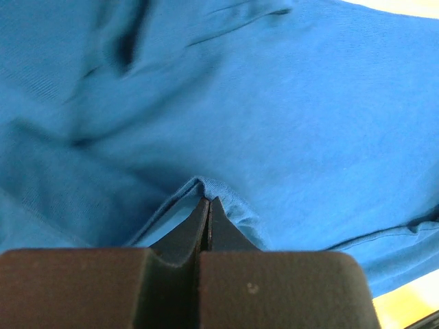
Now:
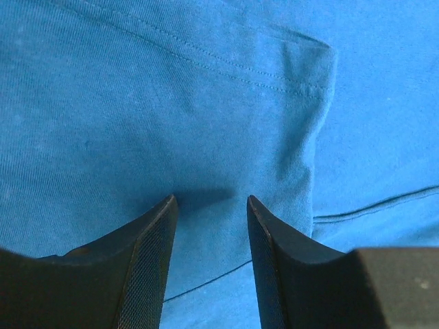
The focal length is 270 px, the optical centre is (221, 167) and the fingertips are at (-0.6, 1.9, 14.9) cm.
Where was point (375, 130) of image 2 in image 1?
[333, 191]
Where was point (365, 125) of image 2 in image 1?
[327, 187]
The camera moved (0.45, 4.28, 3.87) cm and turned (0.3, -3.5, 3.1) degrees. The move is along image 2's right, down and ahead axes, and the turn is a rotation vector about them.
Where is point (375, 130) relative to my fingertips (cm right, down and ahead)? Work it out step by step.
Same point in image 1: (333, 191)
Lens distortion: small
With the camera's turn undone = (333, 191) rotated by (-0.3, 3.5, -3.1) degrees = (354, 186)
Disparity in y = 186 - 130 = 56 px
Pixels from centre = 186 - 167 = 19 px
Depth = (focal length × move down - pixels from centre × move ahead) / disparity = (270 × 4.28 - 19 × 3.87) / 56 = (1155.6 - 73.53) / 56 = 1082.07 / 56 = 19.3 cm
Right of the camera ≈ 11.2 cm
Down from the camera ≈ -2.7 cm
From the fingertips = (right, down, depth) - fingertips = (11.2, -2.7, 19.3) - (-0.6, 1.9, 14.9) = (11.8, -4.6, 4.4) cm
Between the fingers? no
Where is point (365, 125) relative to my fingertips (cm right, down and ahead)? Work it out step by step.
Same point in image 1: (327, 187)
Lens distortion: small
With the camera's turn undone = (327, 187) rotated by (-0.3, 3.5, -3.1) degrees = (348, 183)
Disparity in y = 183 - 125 = 58 px
Pixels from centre = 183 - 167 = 16 px
Depth = (focal length × move down - pixels from centre × move ahead) / disparity = (270 × 4.28 - 16 × 3.87) / 58 = (1155.6 - 61.92) / 58 = 1093.68 / 58 = 18.9 cm
Right of the camera ≈ 10.2 cm
Down from the camera ≈ -3.0 cm
From the fingertips = (right, down, depth) - fingertips = (10.2, -3.0, 18.9) - (-0.6, 1.9, 14.9) = (10.8, -4.9, 4.0) cm
Between the fingers? no
